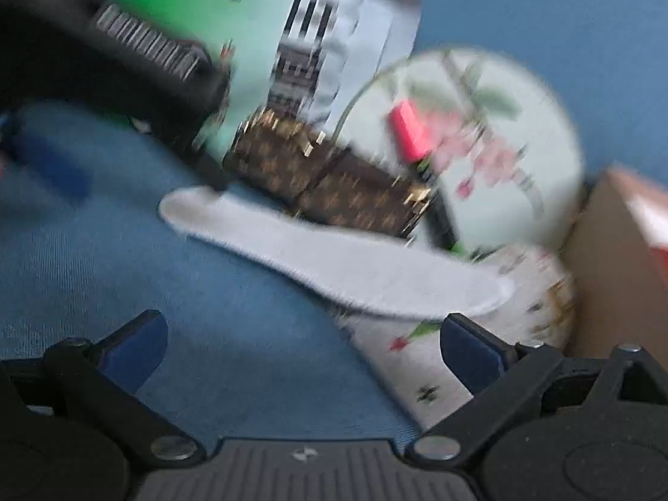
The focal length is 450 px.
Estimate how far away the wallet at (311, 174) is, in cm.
34.5
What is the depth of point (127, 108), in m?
0.149
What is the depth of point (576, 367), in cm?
7.9
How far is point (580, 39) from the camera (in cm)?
27.0
